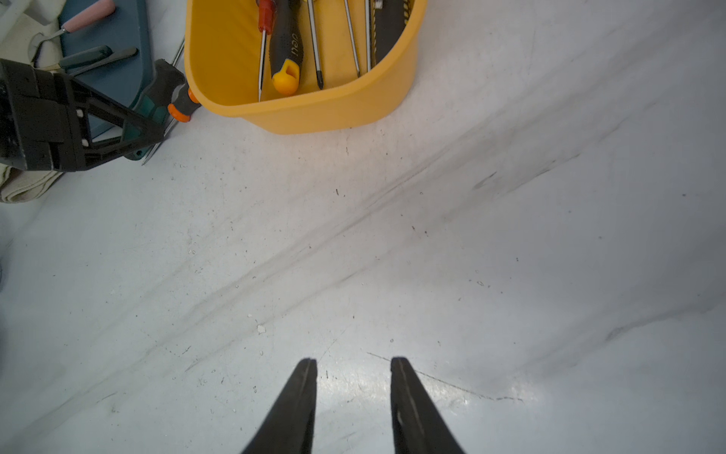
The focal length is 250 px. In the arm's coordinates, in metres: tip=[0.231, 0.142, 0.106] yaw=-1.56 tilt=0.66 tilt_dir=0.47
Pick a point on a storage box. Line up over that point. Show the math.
Storage box: at (314, 114)
Going straight down, the gripper lands at: (395, 317)
Error right in the image ≈ -0.043 m
Error up in the image ≈ 0.125 m
Image right, in the arm's axes = (cos(yaw), sin(yaw)) = (cos(-1.56), sin(-1.56)) = (0.011, -1.000)
Image up, in the arm's axes = (-sin(yaw), cos(yaw)) = (1.000, 0.011)
Move = error right × image right + error up × image up = -0.043 × (0.011, -1.000) + 0.125 × (1.000, 0.011) = (0.125, 0.044) m
New position = tip + move = (0.231, 0.142) + (0.125, 0.044) = (0.356, 0.186) m
Distance to move = √(0.125² + 0.044²) = 0.133 m
Lined up already (within 0.02 m)? 0.133 ≥ 0.02, so no
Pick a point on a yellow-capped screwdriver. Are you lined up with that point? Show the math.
Yellow-capped screwdriver: at (285, 47)
Going straight down, the gripper lands at: (395, 317)
Error right in the image ≈ -0.078 m
Error up in the image ≈ 0.191 m
Image right, in the arm's axes = (cos(yaw), sin(yaw)) = (cos(-1.56), sin(-1.56)) = (0.011, -1.000)
Image up, in the arm's axes = (-sin(yaw), cos(yaw)) = (1.000, 0.011)
Move = error right × image right + error up × image up = -0.078 × (0.011, -1.000) + 0.191 × (1.000, 0.011) = (0.190, 0.080) m
New position = tip + move = (0.231, 0.142) + (0.190, 0.080) = (0.421, 0.222) m
Distance to move = √(0.190² + 0.080²) = 0.206 m
Lined up (within 0.02 m)? 0.206 ≥ 0.02, so no
